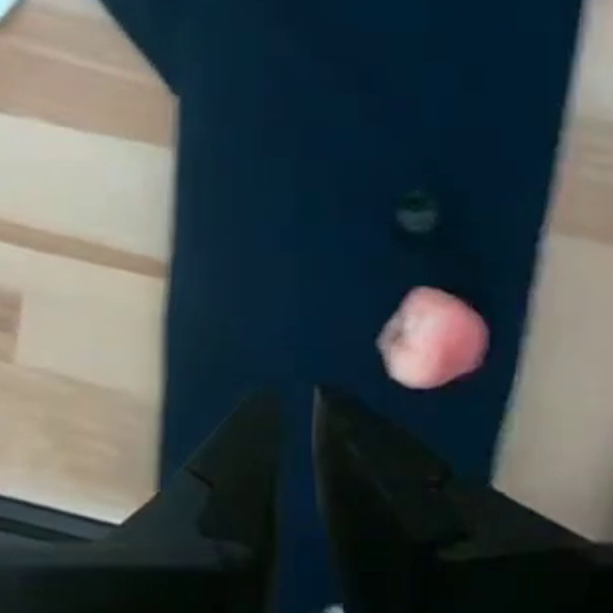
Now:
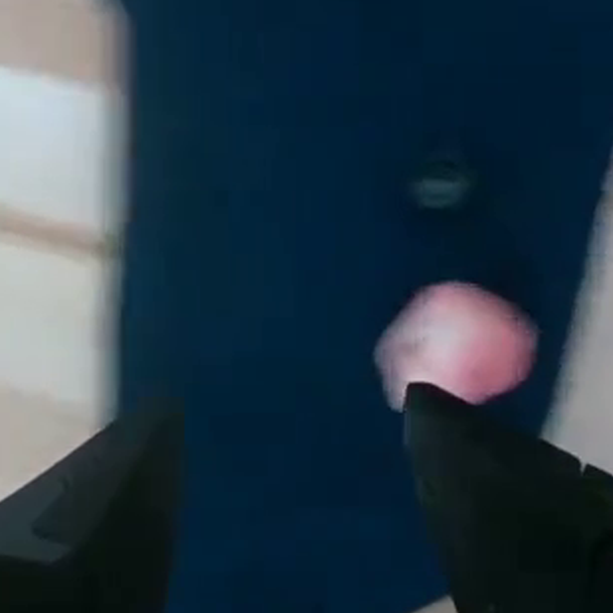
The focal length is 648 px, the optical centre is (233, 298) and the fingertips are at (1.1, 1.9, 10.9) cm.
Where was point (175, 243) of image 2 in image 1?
[214, 263]
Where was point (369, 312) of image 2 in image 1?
[367, 311]
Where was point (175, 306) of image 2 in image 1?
[213, 311]
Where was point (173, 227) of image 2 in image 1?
[213, 251]
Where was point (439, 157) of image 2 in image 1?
[413, 194]
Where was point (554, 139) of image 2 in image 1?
[501, 180]
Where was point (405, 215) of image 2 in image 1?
[390, 237]
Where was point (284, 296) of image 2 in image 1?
[300, 301]
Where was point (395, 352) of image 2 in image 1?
[388, 340]
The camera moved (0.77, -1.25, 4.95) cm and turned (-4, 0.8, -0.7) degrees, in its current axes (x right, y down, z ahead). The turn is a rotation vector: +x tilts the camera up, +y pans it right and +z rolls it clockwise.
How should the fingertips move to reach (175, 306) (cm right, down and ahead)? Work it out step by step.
In image 1: (213, 311)
Lens distortion: small
With the camera's turn undone = (213, 311) rotated by (4, -0.8, 0.7) degrees = (204, 265)
Disparity in y = 265 - 306 = -41 px
Pixels from centre = 265 - 298 = -33 px
Depth = (focal length * move down - pixels from centre * move ahead) / disparity = (648 * (-1.25) - (-33) * 4.95) / (-41) = (-810 - (-163.35)) / (-41) = -646.65 / (-41) = 15.8 cm
Right of the camera = (x - centre x) * depth / focal length = (175 - 233) * 15.8 / 648 = -1.4 cm
Down from the camera = (y - centre y) * depth / focal length = (306 - 298) * 15.8 / 648 = 0.2 cm
From the fingertips = (right, down, depth) - fingertips = (-1.4, 0.2, 15.8) - (1.1, 1.9, 10.9) = (-2.5, -1.7, 4.9) cm
Between the fingers? no
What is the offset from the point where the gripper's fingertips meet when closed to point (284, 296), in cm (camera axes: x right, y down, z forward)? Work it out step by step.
In image 1: (300, 301)
Lens distortion: small
With the camera's turn undone = (300, 301) rotated by (4, -0.8, 0.7) degrees = (291, 256)
Disparity in y = 256 - 296 = -40 px
Pixels from centre = 256 - 298 = -42 px
Depth = (focal length * move down - pixels from centre * move ahead) / disparity = (648 * (-1.25) - (-42) * 4.95) / (-40) = (-810 - (-207.9)) / (-40) = -602.1 / (-40) = 15.1 cm
Right of the camera = (x - centre x) * depth / focal length = (284 - 233) * 15.1 / 648 = 1.2 cm
Down from the camera = (y - centre y) * depth / focal length = (296 - 298) * 15.1 / 648 = 0.0 cm
From the fingertips = (right, down, depth) - fingertips = (1.2, 0.0, 15.1) - (1.1, 1.9, 10.9) = (0.1, -1.9, 4.2) cm
Between the fingers? no
